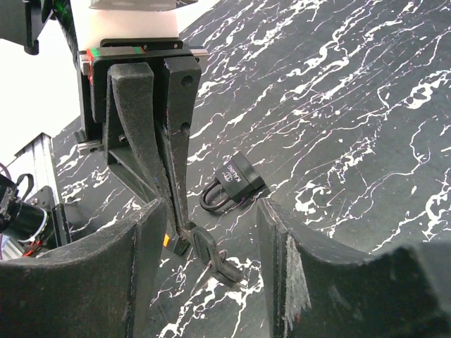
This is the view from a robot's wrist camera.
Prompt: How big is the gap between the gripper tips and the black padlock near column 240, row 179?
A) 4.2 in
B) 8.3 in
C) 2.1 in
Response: B)

